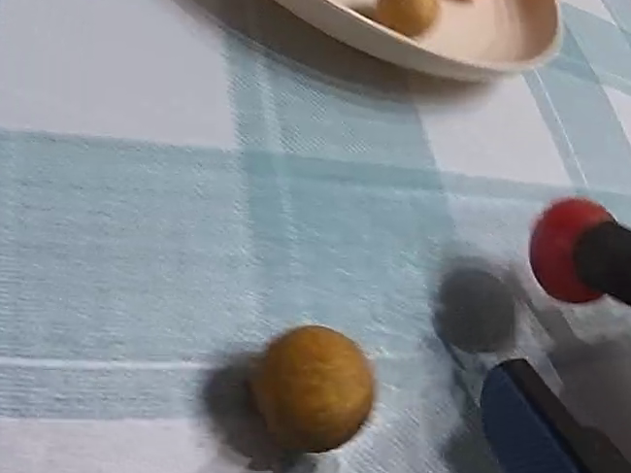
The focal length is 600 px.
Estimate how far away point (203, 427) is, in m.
0.160
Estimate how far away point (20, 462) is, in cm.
13.8
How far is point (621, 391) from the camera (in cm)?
21.9
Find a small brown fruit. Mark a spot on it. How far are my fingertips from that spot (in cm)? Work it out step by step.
Where the fingertips would meet: at (232, 342), depth ~ 13.1 cm
Small brown fruit: at (313, 387), depth ~ 14.5 cm
Ahead = object depth - fingertip depth = 14.5 - 13.1 = 1.4 cm
Right of the fingertips ~ 2.0 cm
Down from the fingertips ~ 1.6 cm
Total distance = sqrt(ahead**2 + right**2 + down**2) = sqrt(1.4**2 + 2.0**2 + 1.6**2) = 2.9 cm
